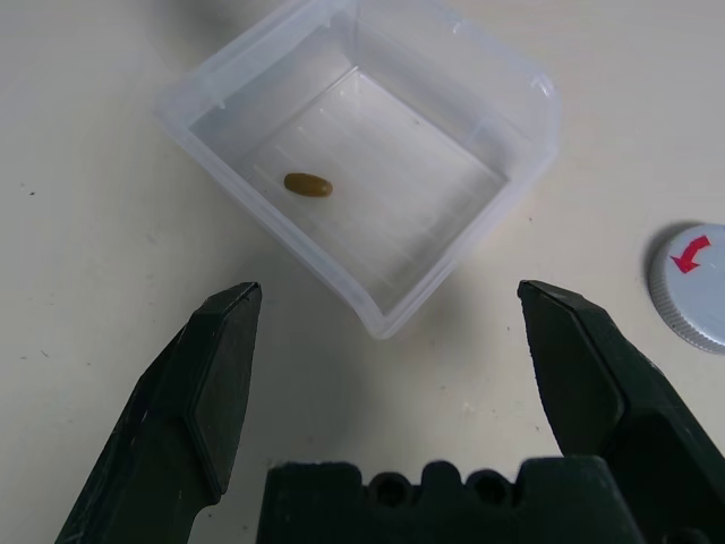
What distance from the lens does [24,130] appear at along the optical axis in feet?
0.65

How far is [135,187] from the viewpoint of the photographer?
0.19 m

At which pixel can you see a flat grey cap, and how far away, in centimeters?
(690,282), 16.4 centimeters

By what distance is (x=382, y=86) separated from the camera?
204 millimetres

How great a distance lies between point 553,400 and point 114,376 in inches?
5.64

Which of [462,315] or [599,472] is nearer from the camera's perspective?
[599,472]

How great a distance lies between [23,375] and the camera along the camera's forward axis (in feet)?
0.52

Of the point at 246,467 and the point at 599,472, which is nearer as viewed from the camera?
the point at 599,472

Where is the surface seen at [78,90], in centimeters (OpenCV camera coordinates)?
(-12.9, -8.3, 20.5)

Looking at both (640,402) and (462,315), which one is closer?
(640,402)

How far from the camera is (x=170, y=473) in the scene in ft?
0.26

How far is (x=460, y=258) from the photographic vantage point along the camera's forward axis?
0.572 feet

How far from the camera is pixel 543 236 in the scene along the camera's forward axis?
0.18 m

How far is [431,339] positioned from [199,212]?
105 millimetres

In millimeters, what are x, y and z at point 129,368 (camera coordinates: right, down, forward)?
(-81, 36, 159)

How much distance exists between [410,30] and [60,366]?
0.19m

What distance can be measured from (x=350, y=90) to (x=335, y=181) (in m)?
0.05

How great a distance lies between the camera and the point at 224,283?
0.560 ft
